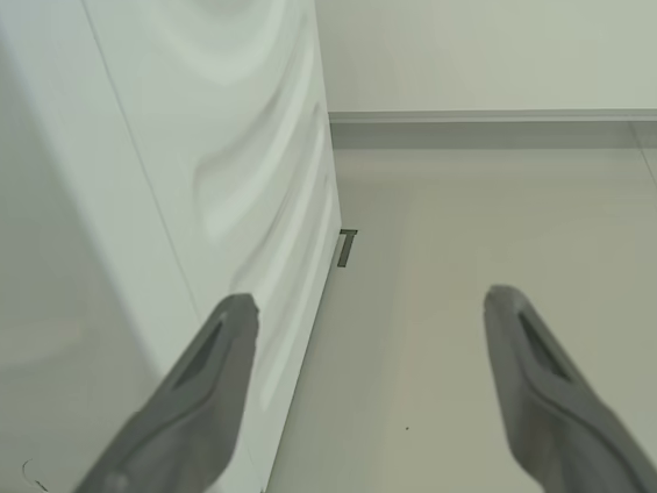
What's the camera's distance to point 43,294? Use mm. Leave out the unit. -> 294
what's the real distance point 359,190 to point 43,294
Use mm. Leave out the unit. -> 583
How far away from the viewer does point 90,122 sit? Use mm. Leave out the unit. -> 254
Please tell me the depth of point 27,218 as seen from the camera. Use mm. Leave out the unit. -> 260
Say which is nearer to the lens: point 359,190 or point 470,7. -> point 470,7
Between point 27,218 and point 180,127, how far is it? Use mm. Leave out the unit. -> 101
Depth of point 56,388 from the viewer? Use mm. Leave out the unit. -> 351
